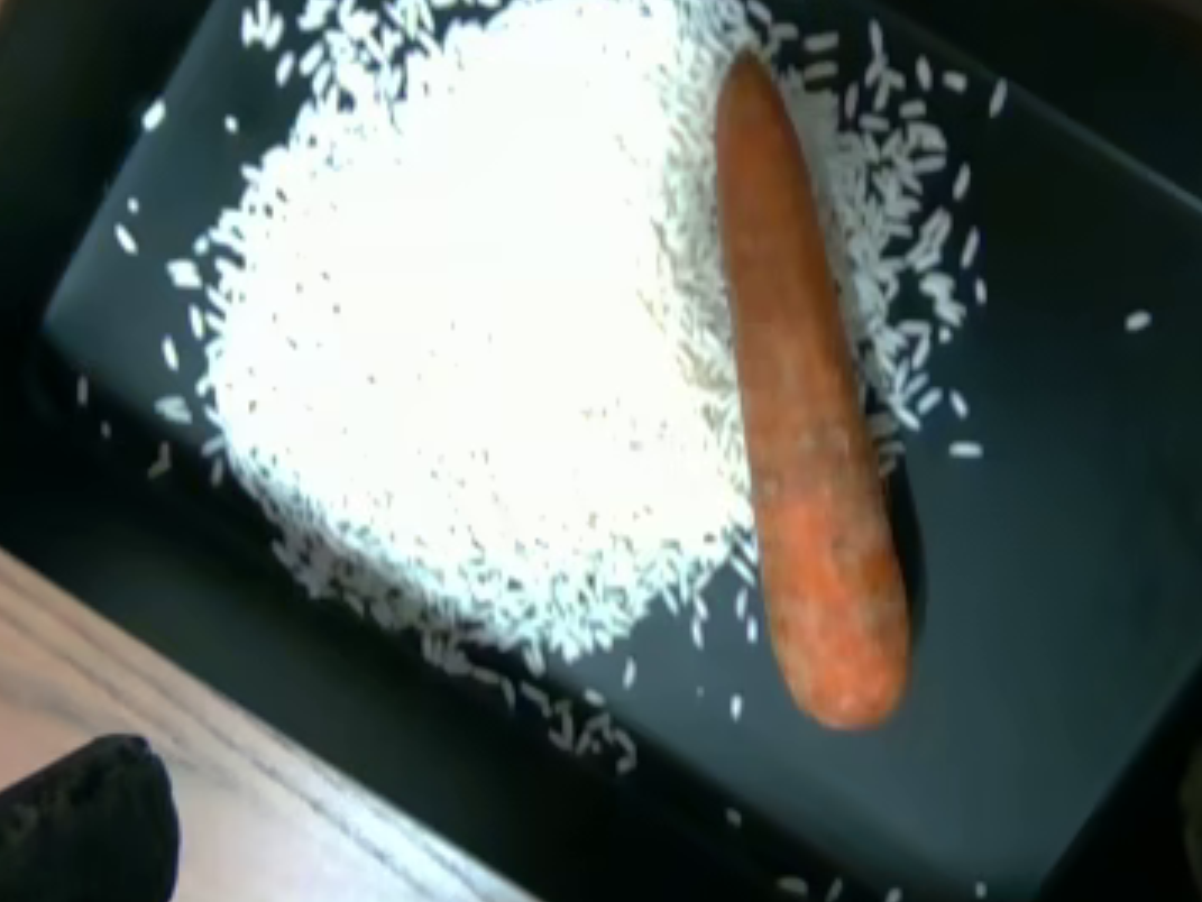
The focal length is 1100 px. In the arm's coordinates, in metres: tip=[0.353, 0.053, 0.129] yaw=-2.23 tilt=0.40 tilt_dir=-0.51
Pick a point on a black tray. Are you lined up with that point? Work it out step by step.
Black tray: pixel (1116, 634)
Where the gripper would land: (704, 529)
Offset right in the picture ≈ 0.085 m
Offset up in the picture ≈ -0.020 m
Picture right, in the arm's axes = (cos(yaw), sin(yaw)) = (cos(-2.23), sin(-2.23)) = (-0.612, -0.790)
Picture up, in the arm's axes = (-sin(yaw), cos(yaw)) = (0.790, -0.612)
Move = offset right × picture right + offset up × picture up = 0.085 × (-0.612, -0.790) + (-0.020) × (0.790, -0.612) = (-0.068, -0.055) m
Goal = tip + move = (0.353, 0.053) + (-0.068, -0.055) = (0.285, -0.002) m
Length of the move = √((-0.068)² + (-0.055)²) = 0.087 m
Lined up (within 0.02 m)? 0.087 ≥ 0.02, so no
